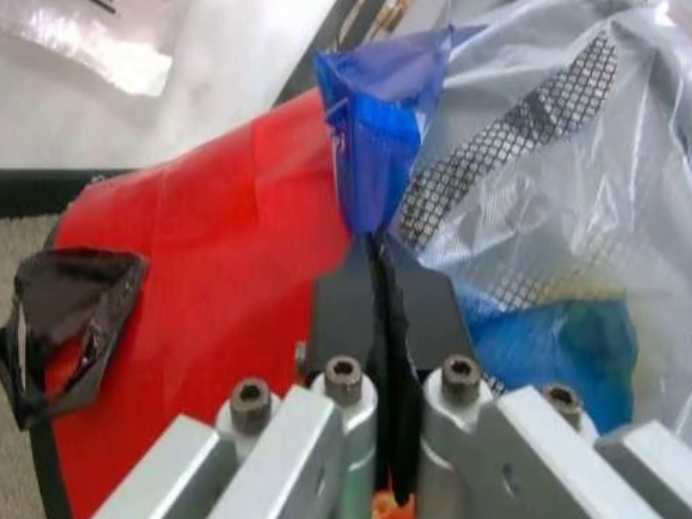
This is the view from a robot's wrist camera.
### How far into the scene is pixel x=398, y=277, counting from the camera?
Estimated at 12.0 cm.

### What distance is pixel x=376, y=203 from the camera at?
It's roughly 14.5 cm from the lens.

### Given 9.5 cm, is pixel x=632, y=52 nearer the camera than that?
no

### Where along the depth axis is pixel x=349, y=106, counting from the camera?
Close to 14.7 cm.

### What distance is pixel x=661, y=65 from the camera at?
About 16.2 cm.

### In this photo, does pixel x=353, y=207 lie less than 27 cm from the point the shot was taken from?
yes

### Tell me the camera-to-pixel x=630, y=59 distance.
Its depth is about 16.2 cm.

